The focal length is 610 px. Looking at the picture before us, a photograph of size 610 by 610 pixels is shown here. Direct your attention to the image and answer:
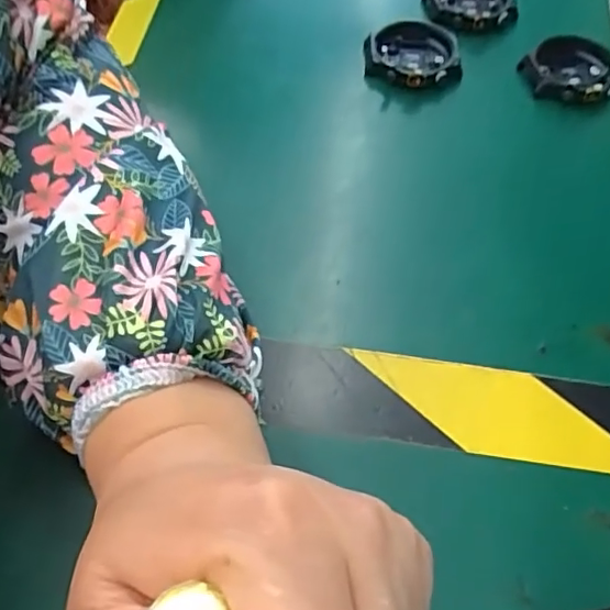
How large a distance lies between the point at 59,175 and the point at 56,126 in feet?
0.059

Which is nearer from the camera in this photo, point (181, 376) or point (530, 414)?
point (181, 376)

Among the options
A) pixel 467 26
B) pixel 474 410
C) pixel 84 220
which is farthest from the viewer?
pixel 467 26

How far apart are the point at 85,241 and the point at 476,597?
18.0cm

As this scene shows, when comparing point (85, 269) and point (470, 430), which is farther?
point (470, 430)

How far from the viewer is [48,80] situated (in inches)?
8.84

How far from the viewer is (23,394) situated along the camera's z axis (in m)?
0.204

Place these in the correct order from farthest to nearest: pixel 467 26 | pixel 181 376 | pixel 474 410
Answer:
1. pixel 467 26
2. pixel 474 410
3. pixel 181 376

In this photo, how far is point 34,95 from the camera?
0.222 meters

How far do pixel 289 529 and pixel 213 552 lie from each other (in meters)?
0.013

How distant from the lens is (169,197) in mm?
221

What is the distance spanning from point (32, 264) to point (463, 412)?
0.553ft

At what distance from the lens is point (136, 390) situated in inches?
6.81

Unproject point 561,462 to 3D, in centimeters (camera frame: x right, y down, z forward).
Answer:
(10.2, 6.3, 23.8)

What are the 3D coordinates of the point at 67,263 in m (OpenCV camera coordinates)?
(-0.074, -0.012, 0.192)

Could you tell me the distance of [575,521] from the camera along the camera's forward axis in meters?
0.224

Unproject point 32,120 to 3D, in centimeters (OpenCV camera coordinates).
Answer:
(-9.4, -6.3, 21.8)

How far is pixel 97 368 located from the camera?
0.179m

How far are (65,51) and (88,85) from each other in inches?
0.67

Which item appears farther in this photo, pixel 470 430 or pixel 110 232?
pixel 470 430

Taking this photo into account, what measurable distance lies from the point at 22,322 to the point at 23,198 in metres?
0.044

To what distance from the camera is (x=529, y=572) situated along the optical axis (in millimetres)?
214

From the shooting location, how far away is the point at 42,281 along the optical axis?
19.0 centimetres
